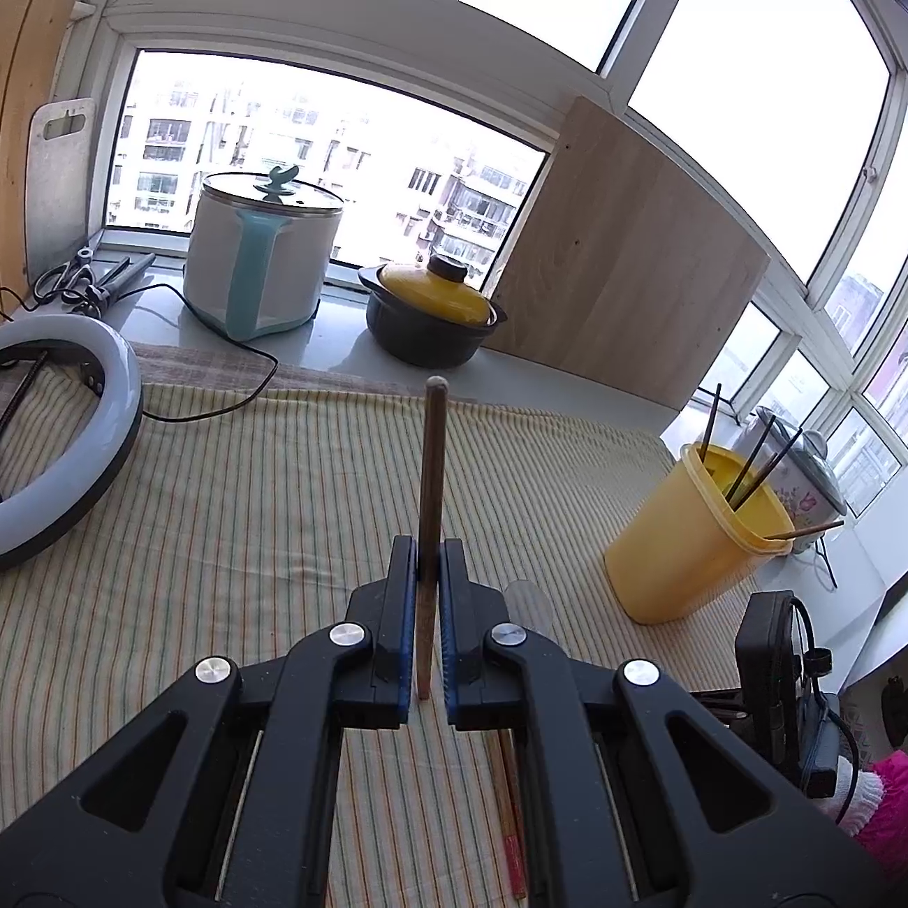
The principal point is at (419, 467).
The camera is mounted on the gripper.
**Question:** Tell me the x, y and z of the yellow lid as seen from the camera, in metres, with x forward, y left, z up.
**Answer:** (0.470, -0.013, 0.171)

